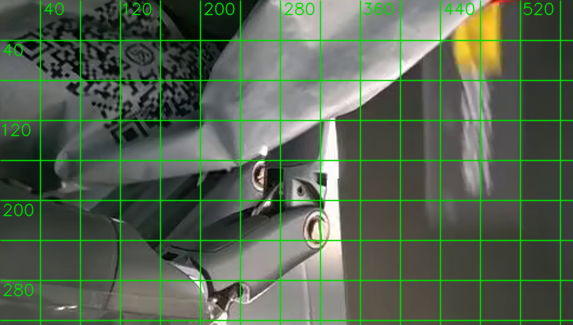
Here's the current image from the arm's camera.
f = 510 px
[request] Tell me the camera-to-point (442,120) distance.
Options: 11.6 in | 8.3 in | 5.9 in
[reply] 11.6 in
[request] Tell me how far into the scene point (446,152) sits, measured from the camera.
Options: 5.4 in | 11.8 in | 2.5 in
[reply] 11.8 in
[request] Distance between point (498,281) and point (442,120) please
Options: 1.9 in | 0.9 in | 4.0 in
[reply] 4.0 in
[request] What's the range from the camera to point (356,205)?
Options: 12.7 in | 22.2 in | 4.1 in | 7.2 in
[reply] 12.7 in
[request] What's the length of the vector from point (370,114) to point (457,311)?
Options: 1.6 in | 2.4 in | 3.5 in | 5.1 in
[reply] 5.1 in
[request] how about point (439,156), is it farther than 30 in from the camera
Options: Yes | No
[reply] No
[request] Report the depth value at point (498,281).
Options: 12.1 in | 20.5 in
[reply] 12.1 in
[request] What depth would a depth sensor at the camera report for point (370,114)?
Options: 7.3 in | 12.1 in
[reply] 12.1 in
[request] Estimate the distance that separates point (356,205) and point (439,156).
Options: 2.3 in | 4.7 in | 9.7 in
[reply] 2.3 in
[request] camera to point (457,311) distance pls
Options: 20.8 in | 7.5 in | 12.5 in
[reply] 12.5 in
